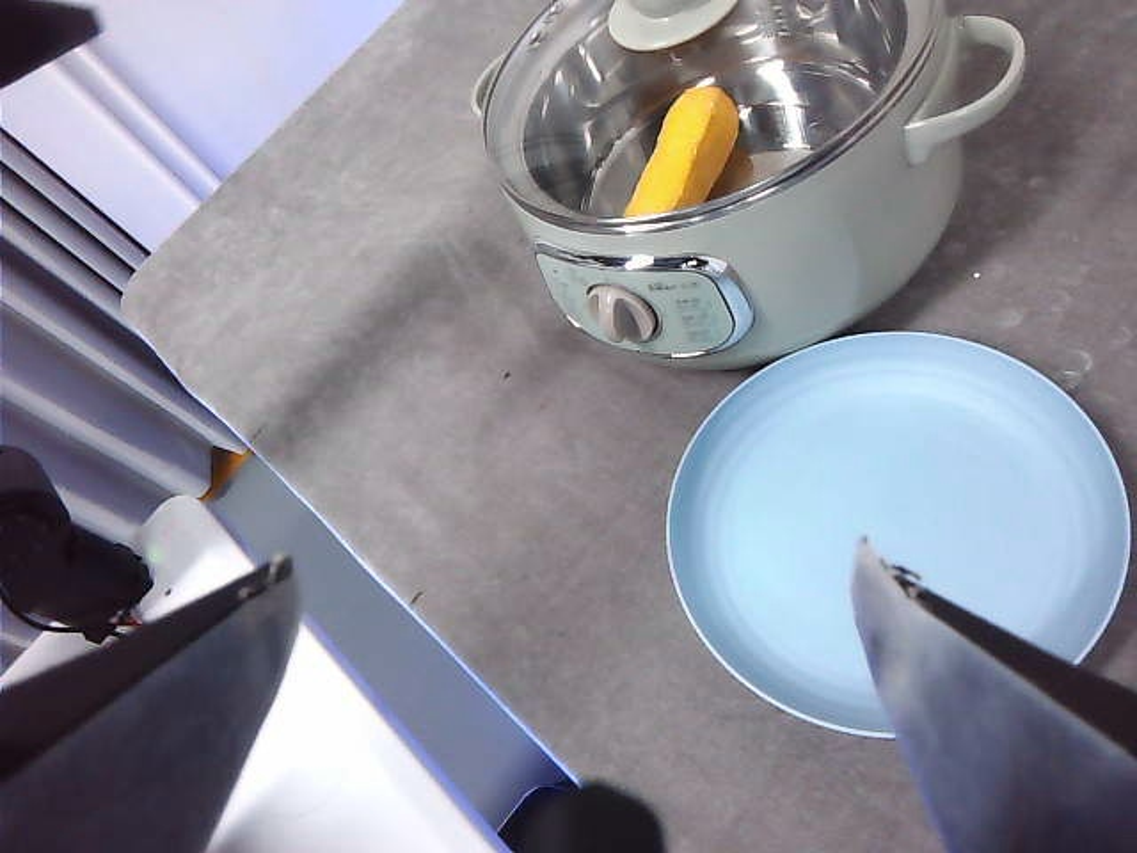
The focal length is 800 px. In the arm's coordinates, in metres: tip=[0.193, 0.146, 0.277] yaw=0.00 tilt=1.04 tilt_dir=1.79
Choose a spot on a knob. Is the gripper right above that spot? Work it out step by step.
Knob: pixel (626, 318)
Going straight down, the gripper lands at: (792, 840)
Offset right in the image ≈ -0.038 m
Offset up in the image ≈ 0.230 m
Image right, in the arm's axes = (cos(yaw), sin(yaw)) = (cos(0.00), sin(0.00)) = (1.000, 0.000)
Image up, in the arm's axes = (-sin(yaw), cos(yaw)) = (0.000, 1.000)
Move = offset right × image right + offset up × image up = -0.038 × (1.000, 0.000) + 0.230 × (0.000, 1.000) = (-0.038, 0.230) m
New position = tip + move = (0.193, 0.146) + (-0.038, 0.230) = (0.155, 0.376) m
Length of the move = √((-0.038)² + 0.230²) = 0.233 m
Lined up (within 0.02 m)? 0.233 ≥ 0.02, so no
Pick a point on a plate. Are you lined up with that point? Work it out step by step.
Plate: pixel (926, 445)
Going straight down, the gripper lands at: (792, 840)
Offset right in the image ≈ 0.094 m
Offset up in the image ≈ 0.170 m
Image right, in the arm's axes = (cos(yaw), sin(yaw)) = (cos(0.00), sin(0.00)) = (1.000, 0.000)
Image up, in the arm's axes = (-sin(yaw), cos(yaw)) = (0.000, 1.000)
Move = offset right × image right + offset up × image up = 0.094 × (1.000, 0.000) + 0.170 × (0.000, 1.000) = (0.094, 0.170) m
New position = tip + move = (0.193, 0.146) + (0.094, 0.170) = (0.287, 0.316) m
Length of the move = √(0.094² + 0.170²) = 0.194 m
Lined up (within 0.02 m)? 0.194 ≥ 0.02, so no
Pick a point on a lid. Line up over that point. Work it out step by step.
Lid: pixel (811, 70)
Going straight down, the gripper lands at: (792, 840)
Offset right in the image ≈ 0.081 m
Offset up in the image ≈ 0.392 m
Image right, in the arm's axes = (cos(yaw), sin(yaw)) = (cos(0.00), sin(0.00)) = (1.000, 0.000)
Image up, in the arm's axes = (-sin(yaw), cos(yaw)) = (0.000, 1.000)
Move = offset right × image right + offset up × image up = 0.081 × (1.000, 0.000) + 0.392 × (0.000, 1.000) = (0.081, 0.392) m
New position = tip + move = (0.193, 0.146) + (0.081, 0.392) = (0.274, 0.538) m
Length of the move = √(0.081² + 0.392²) = 0.400 m
Lined up to begin with (within 0.02 m)? 0.400 ≥ 0.02, so no
